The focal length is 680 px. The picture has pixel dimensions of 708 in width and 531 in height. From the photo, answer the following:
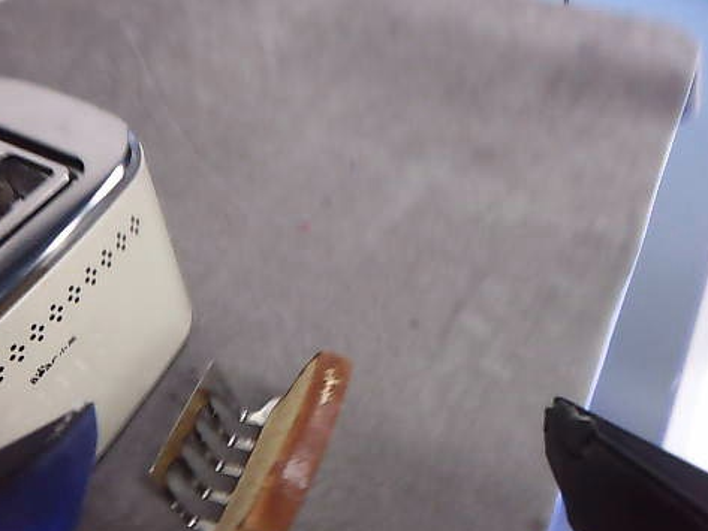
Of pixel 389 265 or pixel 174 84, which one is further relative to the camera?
pixel 174 84

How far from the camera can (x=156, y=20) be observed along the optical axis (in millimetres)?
793

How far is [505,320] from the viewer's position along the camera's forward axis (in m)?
0.508

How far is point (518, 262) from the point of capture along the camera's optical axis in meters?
0.544

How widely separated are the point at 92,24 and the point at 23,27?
0.265ft

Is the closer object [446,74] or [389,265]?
[389,265]

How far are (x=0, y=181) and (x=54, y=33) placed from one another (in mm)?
491

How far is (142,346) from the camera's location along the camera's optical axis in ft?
1.378

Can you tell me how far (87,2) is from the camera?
0.822m

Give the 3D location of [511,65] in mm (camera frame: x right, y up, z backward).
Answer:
(162, 207, -720)

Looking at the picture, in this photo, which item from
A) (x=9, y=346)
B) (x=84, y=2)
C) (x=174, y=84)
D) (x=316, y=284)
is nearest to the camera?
(x=9, y=346)

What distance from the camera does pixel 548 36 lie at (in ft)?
2.482

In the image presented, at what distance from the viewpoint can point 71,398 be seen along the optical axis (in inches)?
14.51

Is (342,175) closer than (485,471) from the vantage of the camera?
No

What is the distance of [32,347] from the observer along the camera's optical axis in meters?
0.326

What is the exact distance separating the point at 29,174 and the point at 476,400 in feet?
1.023

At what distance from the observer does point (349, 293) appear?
1.723ft

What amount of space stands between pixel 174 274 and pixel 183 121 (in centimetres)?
27.9

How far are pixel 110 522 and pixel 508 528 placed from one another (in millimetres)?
243

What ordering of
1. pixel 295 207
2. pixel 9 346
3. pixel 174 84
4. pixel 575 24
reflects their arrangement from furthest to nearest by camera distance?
pixel 575 24 → pixel 174 84 → pixel 295 207 → pixel 9 346

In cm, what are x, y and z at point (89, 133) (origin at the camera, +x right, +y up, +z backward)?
(-14.6, 7.3, -37.2)

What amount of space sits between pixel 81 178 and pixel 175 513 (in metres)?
0.212

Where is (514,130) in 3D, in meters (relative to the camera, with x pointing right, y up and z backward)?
(0.150, 0.126, -0.650)
